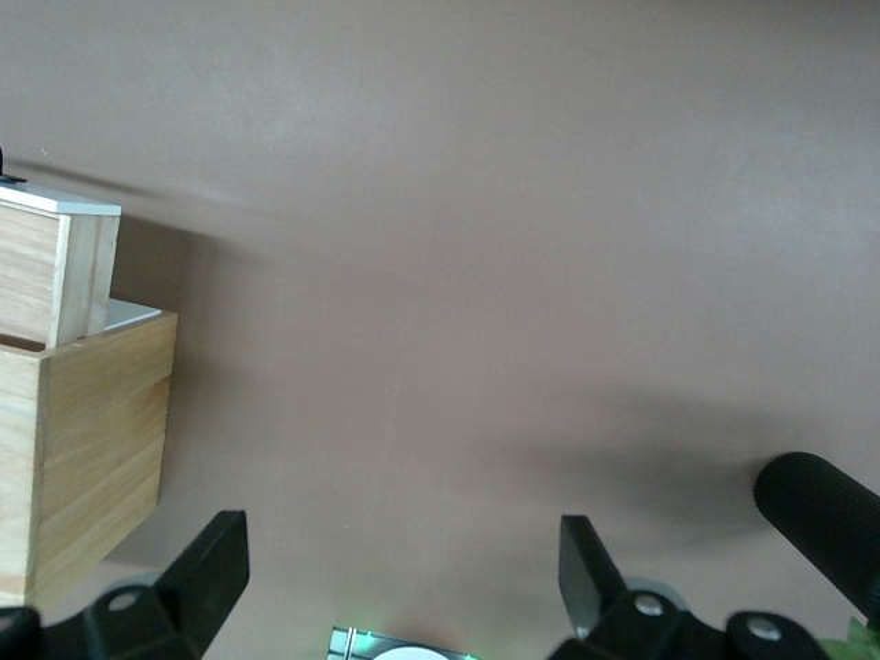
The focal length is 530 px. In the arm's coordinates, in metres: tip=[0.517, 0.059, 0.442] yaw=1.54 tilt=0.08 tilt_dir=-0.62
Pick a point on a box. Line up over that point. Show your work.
Box: pixel (57, 234)
Going straight down, the gripper lands at: (448, 314)
Error right in the image ≈ -0.303 m
Error up in the image ≈ 0.091 m
Image right, in the arm's axes = (cos(yaw), sin(yaw)) = (cos(1.54), sin(1.54)) = (0.031, 1.000)
Image up, in the arm's axes = (-sin(yaw), cos(yaw)) = (-1.000, 0.031)
Move = error right × image right + error up × image up = -0.303 × (0.031, 1.000) + 0.091 × (-1.000, 0.031) = (-0.100, -0.300) m
Target = tip + move = (0.517, 0.059) + (-0.100, -0.300) = (0.417, -0.241) m
Distance to move = √((-0.100)² + (-0.300)²) = 0.316 m
Lined up before moving (within 0.02 m)? 0.316 ≥ 0.02, so no
